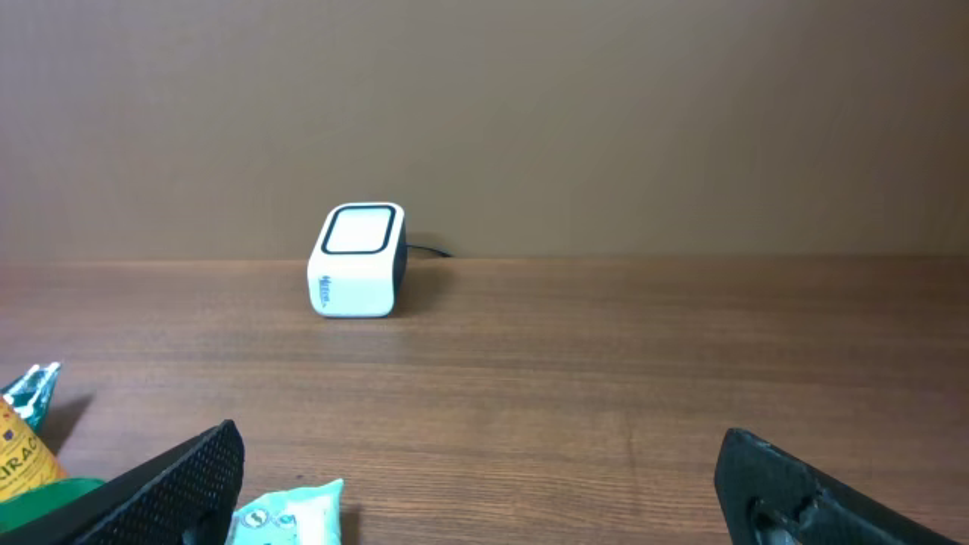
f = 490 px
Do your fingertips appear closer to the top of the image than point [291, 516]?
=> Yes.
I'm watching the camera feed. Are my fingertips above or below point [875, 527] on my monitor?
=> The fingertips appear above point [875, 527] in the photo.
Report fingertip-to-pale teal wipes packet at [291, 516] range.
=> Right now, the pale teal wipes packet at [291, 516] is 8.9 inches from the gripper tips.
